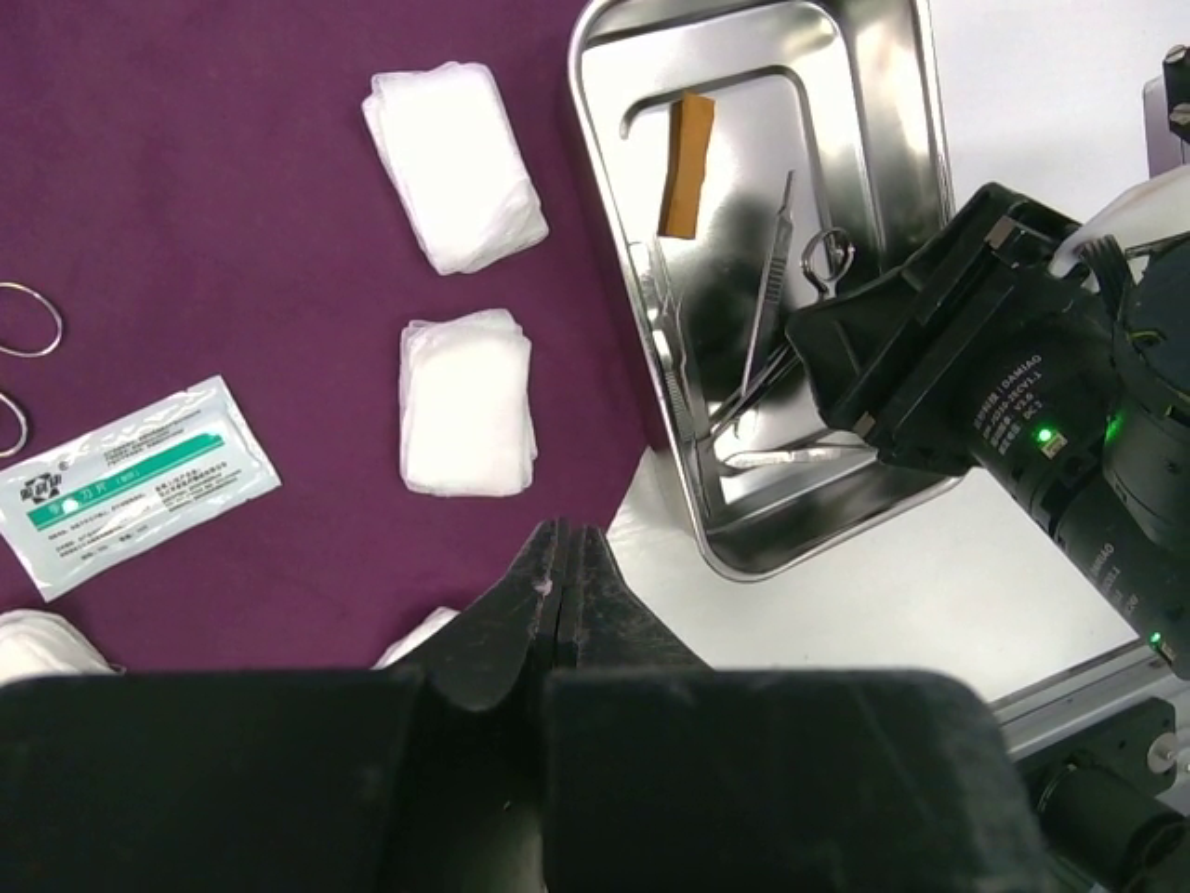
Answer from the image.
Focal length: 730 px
The length of the cloth at 439,125 is about 7.2 cm.
The cloth at 439,125 is roughly 4.8 cm across.
